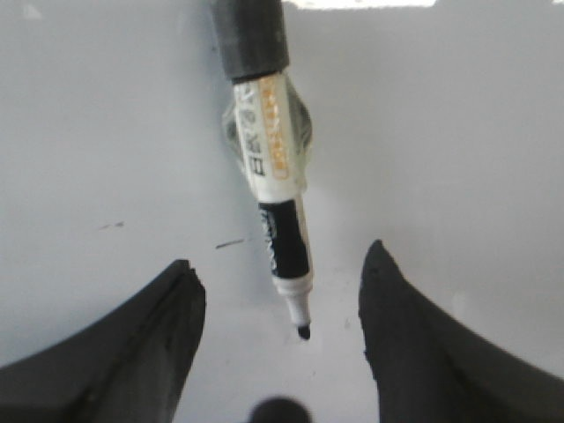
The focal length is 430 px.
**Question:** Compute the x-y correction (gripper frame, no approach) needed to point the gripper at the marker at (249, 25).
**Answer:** Go 0.8 cm left and 7.3 cm up.

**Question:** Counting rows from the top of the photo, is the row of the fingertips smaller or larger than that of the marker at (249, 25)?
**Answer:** The row number is larger for the fingertips.

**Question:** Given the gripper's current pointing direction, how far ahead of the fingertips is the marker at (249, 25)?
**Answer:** Looks like 2.4 cm.

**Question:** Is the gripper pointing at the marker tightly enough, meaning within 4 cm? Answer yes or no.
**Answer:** No

